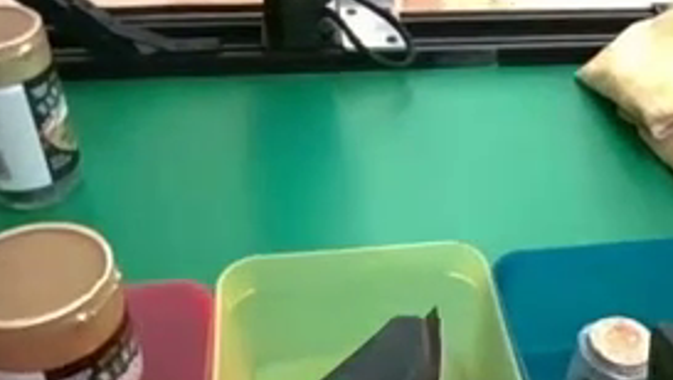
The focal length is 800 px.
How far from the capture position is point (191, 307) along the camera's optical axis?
0.382m

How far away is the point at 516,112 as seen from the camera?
2.021 ft

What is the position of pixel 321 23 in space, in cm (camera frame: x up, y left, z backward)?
(13.5, 0.9, -67.0)

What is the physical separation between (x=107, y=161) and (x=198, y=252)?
121mm

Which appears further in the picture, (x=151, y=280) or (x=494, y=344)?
(x=151, y=280)

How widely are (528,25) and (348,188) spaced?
0.280m

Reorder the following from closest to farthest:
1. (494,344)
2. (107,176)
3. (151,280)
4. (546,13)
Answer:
(494,344) < (151,280) < (107,176) < (546,13)

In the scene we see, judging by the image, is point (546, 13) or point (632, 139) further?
point (546, 13)

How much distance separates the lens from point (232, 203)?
0.538 m

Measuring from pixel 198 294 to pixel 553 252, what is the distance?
17.0 centimetres

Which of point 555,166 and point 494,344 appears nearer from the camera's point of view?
point 494,344

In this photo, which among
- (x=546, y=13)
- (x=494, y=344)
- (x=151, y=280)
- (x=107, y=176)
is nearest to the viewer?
(x=494, y=344)

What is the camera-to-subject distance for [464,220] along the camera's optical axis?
514 mm

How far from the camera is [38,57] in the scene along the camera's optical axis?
501 millimetres

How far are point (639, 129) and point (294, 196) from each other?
0.260 metres

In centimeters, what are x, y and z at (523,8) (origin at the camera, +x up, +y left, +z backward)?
(17.2, -17.9, -74.9)

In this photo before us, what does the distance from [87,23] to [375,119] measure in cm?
23.0

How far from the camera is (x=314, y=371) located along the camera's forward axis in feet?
1.370

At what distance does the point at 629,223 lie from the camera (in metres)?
0.503

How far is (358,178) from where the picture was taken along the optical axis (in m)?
0.556

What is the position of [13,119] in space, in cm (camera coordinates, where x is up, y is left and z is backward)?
(4.0, 18.4, -50.4)

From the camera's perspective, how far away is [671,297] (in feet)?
1.323

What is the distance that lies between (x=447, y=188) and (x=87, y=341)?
288mm
